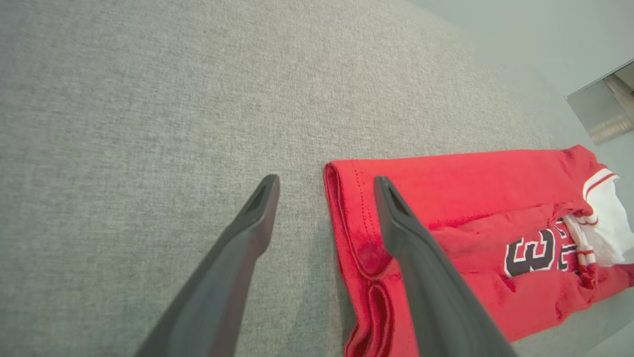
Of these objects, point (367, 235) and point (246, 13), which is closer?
point (367, 235)

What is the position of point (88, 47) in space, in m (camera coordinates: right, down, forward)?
(-0.126, -0.067, 0.125)

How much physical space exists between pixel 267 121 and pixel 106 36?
103 millimetres

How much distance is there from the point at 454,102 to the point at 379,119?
0.112 m

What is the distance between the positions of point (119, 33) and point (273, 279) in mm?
166

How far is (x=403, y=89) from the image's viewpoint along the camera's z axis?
21.6cm

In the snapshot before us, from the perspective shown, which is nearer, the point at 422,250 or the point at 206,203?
the point at 422,250

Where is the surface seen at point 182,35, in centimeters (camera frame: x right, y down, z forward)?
(-8.6, -8.5, 15.1)

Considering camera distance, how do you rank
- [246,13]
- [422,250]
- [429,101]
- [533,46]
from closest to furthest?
[422,250]
[246,13]
[429,101]
[533,46]

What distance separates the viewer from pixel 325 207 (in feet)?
0.473

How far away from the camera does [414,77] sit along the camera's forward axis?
0.232m

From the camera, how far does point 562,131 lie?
1.183ft

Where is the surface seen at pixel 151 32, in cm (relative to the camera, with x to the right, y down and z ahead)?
(-10.2, -8.4, 14.3)

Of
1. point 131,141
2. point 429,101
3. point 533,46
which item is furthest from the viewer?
point 533,46

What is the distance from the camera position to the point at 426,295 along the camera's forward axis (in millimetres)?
62

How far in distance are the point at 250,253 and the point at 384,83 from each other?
0.613 ft

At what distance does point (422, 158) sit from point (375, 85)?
0.239 ft

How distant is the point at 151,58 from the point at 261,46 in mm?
71

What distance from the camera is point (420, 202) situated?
17.1 cm

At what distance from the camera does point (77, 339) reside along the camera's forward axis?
0.087 m

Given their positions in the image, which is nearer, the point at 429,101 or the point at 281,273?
the point at 281,273

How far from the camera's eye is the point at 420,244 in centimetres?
7.2

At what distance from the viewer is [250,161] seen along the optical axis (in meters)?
0.136
